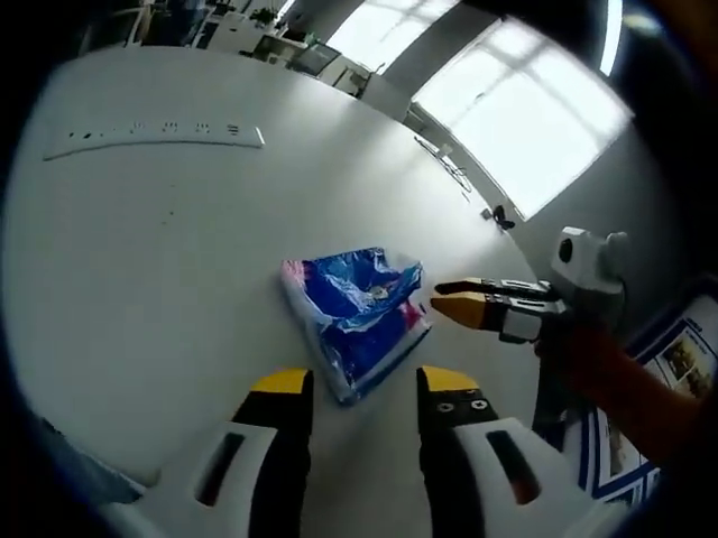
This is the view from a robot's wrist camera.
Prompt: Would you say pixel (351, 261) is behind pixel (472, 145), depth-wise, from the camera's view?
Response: no

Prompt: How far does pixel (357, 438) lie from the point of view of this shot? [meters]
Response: 0.129

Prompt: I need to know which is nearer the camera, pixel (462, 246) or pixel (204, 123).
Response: pixel (204, 123)

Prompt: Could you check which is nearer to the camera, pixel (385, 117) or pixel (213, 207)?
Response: pixel (213, 207)

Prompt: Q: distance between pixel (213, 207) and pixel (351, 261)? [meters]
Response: 0.132

